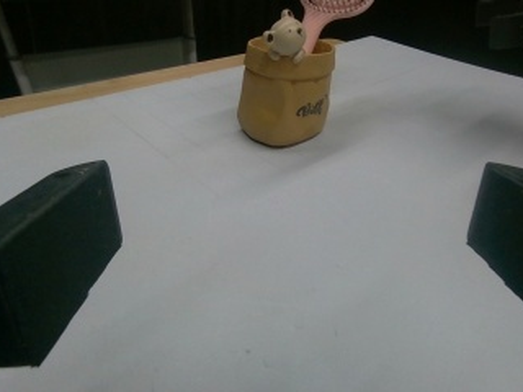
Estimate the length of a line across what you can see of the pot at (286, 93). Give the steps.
Real span ≈ 7.4 cm
Edges: (242, 86), (328, 96)
Span in the image = √((328 − 242)² + (96 − 86)²) = 87 px
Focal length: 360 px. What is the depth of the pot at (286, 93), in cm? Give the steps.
Distance from the camera = focal length × real span / span in the image = 360 × 7.4 / 87 = 30.6 cm
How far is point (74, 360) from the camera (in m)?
0.152
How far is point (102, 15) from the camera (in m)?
1.496
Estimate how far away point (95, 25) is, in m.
1.494
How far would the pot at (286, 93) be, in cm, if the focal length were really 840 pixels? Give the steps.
Distance from the camera = focal length × real span / span in the image = 840 × 7.4 / 87 = 71.4 cm
